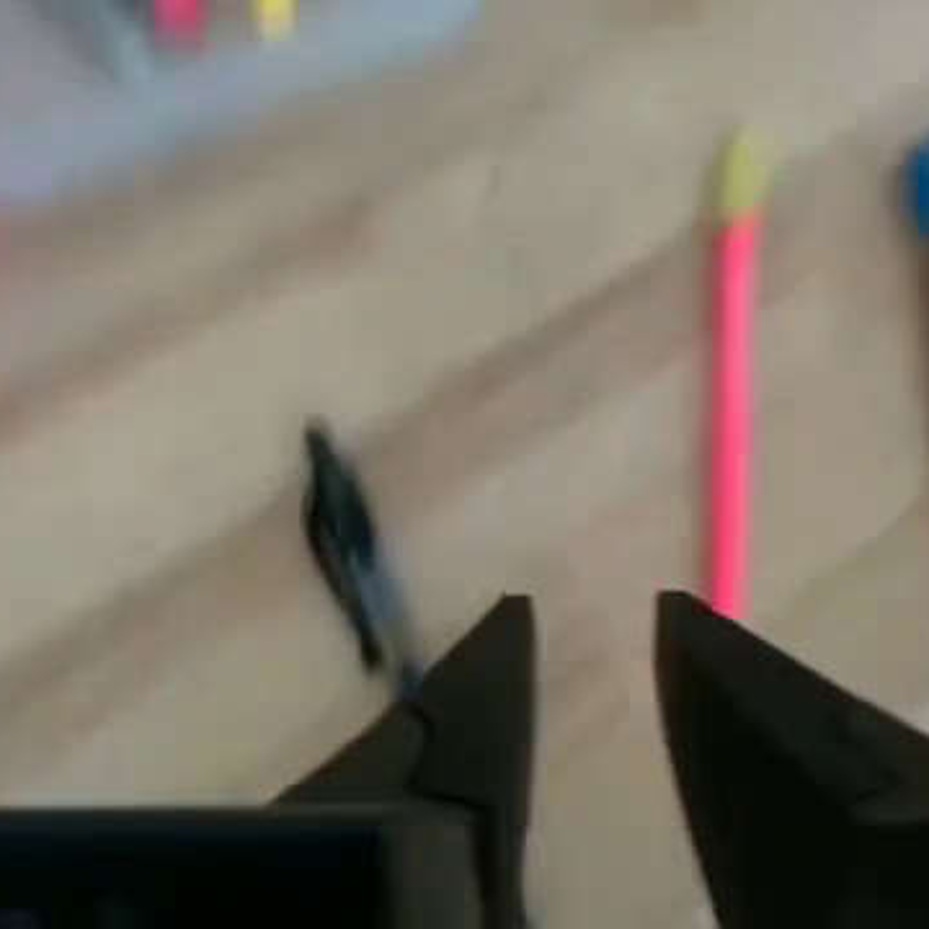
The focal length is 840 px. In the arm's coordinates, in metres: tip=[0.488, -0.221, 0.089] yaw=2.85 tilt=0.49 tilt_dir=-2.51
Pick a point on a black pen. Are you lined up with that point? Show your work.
Black pen: pixel (347, 548)
Spot straight below the gripper: (445, 571)
Gap right in the image ≈ -0.022 m
Gap up in the image ≈ 0.006 m
Image right, in the arm's axes = (cos(yaw), sin(yaw)) = (cos(2.85), sin(2.85)) = (-0.958, 0.287)
Image up, in the arm's axes = (-sin(yaw), cos(yaw)) = (-0.287, -0.958)
Move = gap right × image right + gap up × image up = -0.022 × (-0.958, 0.287) + 0.006 × (-0.287, -0.958) = (0.019, -0.012) m
Goal = tip + move = (0.488, -0.221) + (0.019, -0.012) = (0.507, -0.233) m
Length of the move = √(0.019² + (-0.012)²) = 0.022 m
Lined up (within 0.02 m)? 0.022 ≥ 0.02, so no
